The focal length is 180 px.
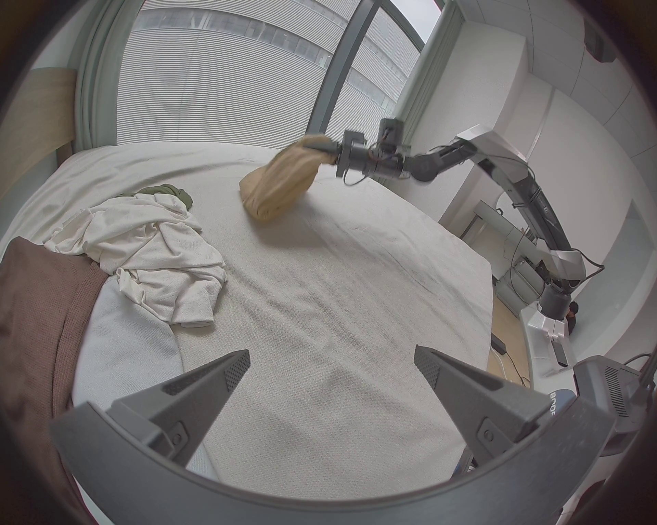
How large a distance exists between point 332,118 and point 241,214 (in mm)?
1362

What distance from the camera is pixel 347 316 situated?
24.7cm

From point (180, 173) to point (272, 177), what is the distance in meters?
0.320

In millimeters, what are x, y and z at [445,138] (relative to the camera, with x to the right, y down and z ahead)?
(1215, -1282, 1384)

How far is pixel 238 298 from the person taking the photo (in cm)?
20.6

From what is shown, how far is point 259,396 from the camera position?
0.442 feet

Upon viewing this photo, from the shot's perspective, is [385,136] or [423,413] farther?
[385,136]

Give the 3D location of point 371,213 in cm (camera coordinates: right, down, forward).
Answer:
(15.4, -17.7, 61.0)

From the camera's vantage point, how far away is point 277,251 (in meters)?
0.296

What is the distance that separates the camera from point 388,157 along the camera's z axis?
0.314m

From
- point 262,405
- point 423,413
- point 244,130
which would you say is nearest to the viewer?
point 262,405

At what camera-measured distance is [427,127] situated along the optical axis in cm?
145.8

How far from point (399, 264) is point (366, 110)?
5.303 feet

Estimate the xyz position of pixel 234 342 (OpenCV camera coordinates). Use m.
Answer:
(-0.100, 0.086, 0.166)

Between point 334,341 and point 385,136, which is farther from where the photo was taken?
point 385,136

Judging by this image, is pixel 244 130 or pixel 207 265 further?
pixel 244 130

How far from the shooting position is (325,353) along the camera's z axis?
0.193 meters

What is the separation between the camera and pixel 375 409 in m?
0.155

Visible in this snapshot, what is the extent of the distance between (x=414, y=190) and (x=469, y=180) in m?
0.629

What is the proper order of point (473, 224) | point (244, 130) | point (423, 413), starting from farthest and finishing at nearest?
point (473, 224) → point (244, 130) → point (423, 413)

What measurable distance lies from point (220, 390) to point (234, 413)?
0.098 meters

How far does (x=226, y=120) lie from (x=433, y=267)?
1.361 m

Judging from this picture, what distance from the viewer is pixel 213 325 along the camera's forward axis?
0.552 ft
